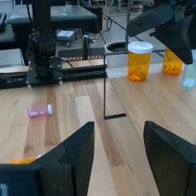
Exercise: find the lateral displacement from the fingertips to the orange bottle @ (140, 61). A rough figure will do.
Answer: Estimate: 6 centimeters right.
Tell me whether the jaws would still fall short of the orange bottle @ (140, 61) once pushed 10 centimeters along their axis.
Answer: yep
